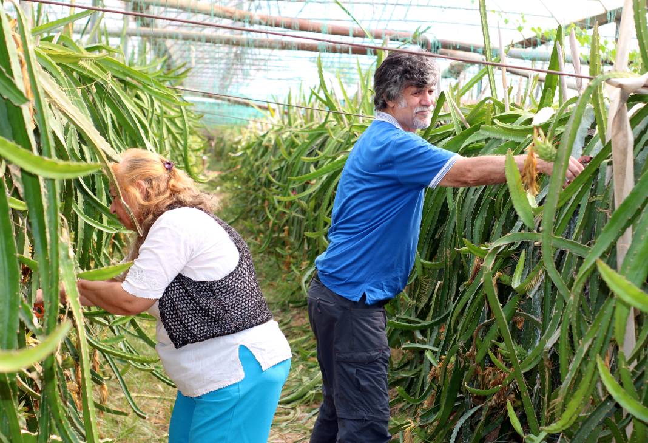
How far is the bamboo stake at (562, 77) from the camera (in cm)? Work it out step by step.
Opposite edges: (559, 42), (564, 101)
True size ≈ 15.3 cm
Size in the image = √((564 - 559)² + (101 - 42)²) = 59 px
Focal length ≈ 680 px
Distance from the camera = focal length × true size / size in the image = 680 × 15.3 / 59 = 176.3 cm
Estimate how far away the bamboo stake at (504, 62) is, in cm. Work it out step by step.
Opposite edges: (499, 24), (507, 111)
True size ≈ 27.1 cm
Size in the image = √((507 - 499)² + (111 - 24)²) = 87 px
Distance from the camera = focal length × true size / size in the image = 680 × 27.1 / 87 = 211.8 cm
